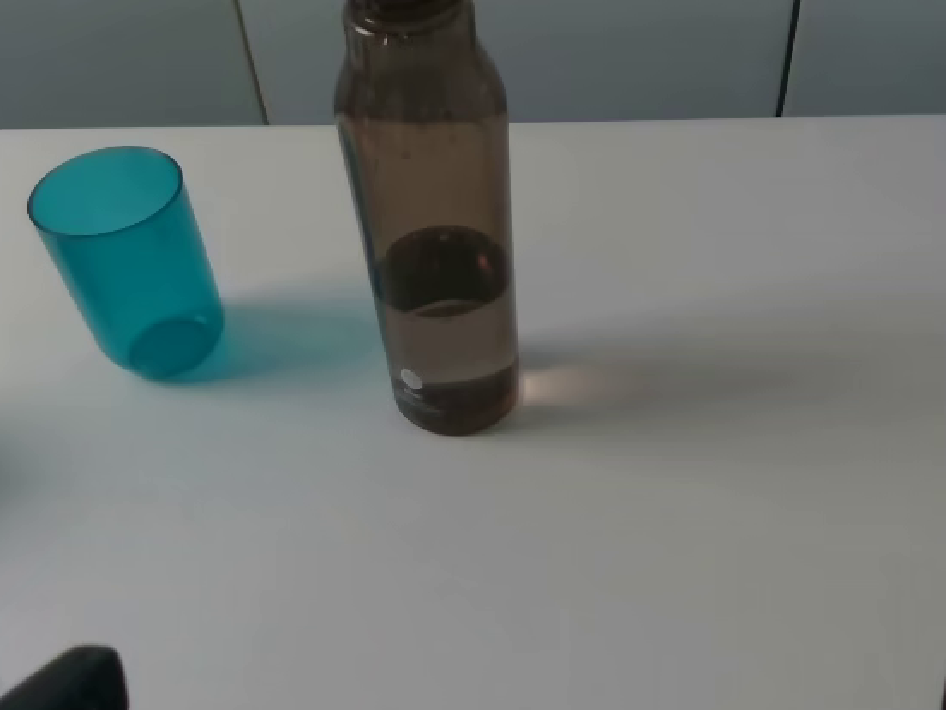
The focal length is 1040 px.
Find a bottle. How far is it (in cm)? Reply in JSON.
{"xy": [429, 227], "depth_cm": 38.0}
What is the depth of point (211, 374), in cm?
50.6
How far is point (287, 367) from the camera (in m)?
0.507
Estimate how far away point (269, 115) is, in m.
0.808
